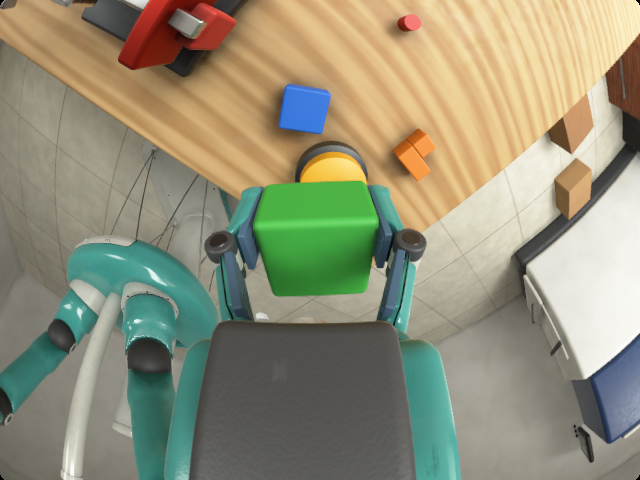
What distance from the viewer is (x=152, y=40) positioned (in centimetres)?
12.7

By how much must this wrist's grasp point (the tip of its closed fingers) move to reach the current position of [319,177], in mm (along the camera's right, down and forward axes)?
(2, -71, 189)

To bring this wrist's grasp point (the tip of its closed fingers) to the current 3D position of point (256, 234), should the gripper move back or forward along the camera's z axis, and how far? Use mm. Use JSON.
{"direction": "back", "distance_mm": 26}

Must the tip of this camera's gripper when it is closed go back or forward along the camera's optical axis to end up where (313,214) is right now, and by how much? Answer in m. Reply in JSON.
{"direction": "back", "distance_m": 0.026}

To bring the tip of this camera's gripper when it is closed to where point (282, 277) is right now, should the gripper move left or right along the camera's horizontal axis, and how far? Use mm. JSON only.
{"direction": "left", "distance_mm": 18}

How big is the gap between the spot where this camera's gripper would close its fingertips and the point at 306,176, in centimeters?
20.8

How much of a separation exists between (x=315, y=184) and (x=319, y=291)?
6.3cm

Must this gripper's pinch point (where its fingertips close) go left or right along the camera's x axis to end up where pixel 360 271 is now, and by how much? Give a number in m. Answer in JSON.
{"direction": "right", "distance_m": 0.025}

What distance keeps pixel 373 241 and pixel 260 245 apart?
5.5cm

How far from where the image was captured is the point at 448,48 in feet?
0.780

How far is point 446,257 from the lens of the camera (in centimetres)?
175.8

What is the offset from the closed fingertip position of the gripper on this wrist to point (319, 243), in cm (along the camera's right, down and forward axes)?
(0.2, 1.7, -2.1)

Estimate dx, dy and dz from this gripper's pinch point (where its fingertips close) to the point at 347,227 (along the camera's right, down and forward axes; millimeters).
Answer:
(15, 10, -27)

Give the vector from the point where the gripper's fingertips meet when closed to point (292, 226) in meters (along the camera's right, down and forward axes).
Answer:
(-0.010, 0.009, -0.028)

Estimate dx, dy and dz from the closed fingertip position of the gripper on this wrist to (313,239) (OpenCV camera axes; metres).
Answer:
(-0.001, 0.015, -0.023)

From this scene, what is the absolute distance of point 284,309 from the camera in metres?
2.101

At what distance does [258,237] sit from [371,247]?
0.055 meters

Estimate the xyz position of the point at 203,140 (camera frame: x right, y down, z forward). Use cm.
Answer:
(-18.4, -15.7, 32.5)

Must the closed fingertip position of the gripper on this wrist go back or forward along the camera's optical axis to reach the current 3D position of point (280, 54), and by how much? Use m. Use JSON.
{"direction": "forward", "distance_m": 0.115}

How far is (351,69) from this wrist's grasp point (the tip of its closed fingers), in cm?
26.2
